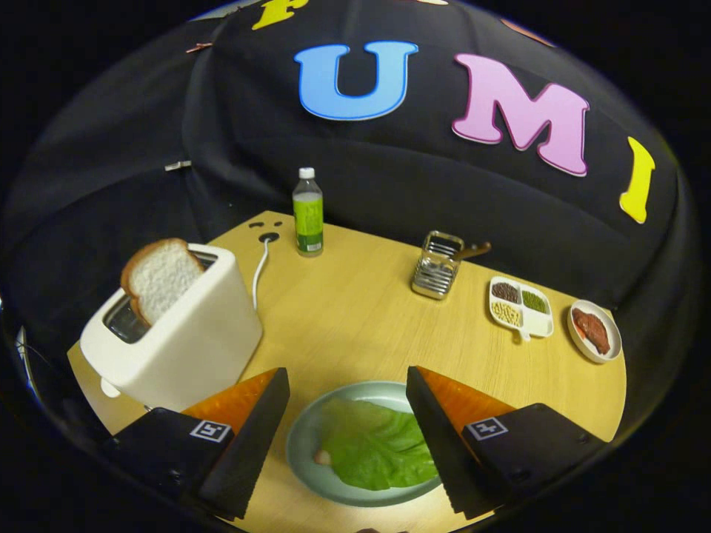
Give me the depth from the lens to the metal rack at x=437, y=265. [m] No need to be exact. 0.42m
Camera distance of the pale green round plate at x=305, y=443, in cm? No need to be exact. 19cm
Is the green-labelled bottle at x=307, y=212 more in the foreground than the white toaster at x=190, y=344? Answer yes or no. No
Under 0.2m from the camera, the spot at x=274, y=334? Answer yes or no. No
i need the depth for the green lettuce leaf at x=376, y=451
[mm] 181mm
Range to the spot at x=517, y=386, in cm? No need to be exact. 27cm
